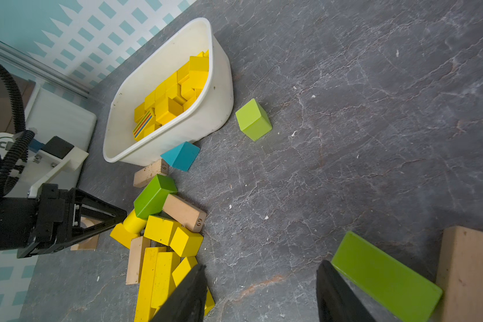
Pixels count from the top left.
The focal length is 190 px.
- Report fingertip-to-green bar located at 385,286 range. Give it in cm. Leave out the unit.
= 9.2
